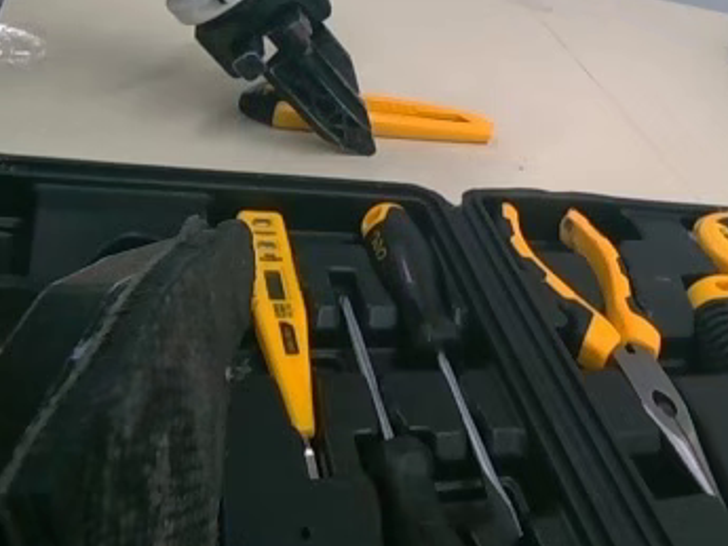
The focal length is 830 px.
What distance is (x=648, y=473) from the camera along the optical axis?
10.70 inches

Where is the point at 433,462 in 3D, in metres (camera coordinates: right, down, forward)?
(0.022, 0.057, 0.258)

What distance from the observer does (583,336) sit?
12.29 inches

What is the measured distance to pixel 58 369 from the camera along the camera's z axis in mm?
65

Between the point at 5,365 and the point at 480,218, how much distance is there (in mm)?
302

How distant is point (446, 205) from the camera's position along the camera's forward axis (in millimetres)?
360

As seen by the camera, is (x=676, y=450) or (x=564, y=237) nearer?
(x=676, y=450)

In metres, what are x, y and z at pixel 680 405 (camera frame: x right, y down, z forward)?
(0.115, 0.049, 0.293)

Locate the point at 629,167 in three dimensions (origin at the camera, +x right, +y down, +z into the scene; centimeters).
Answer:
(16.6, -6.6, 50.1)

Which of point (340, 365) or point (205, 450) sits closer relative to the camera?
point (205, 450)

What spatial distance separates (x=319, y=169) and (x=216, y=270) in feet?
1.06

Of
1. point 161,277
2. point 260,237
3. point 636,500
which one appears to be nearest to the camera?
point 161,277

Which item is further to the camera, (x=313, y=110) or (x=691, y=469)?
(x=313, y=110)

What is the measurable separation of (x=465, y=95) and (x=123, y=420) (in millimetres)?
485

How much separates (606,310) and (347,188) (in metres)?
0.12

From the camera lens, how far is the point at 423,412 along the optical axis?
271mm

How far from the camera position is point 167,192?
0.33 meters

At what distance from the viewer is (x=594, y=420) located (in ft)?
0.89

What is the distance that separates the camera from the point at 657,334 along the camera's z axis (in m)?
0.32

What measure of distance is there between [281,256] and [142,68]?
0.609ft

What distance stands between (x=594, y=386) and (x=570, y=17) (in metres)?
0.52

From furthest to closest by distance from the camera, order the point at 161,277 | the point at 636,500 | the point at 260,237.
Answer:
1. the point at 260,237
2. the point at 636,500
3. the point at 161,277

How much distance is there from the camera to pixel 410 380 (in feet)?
0.92
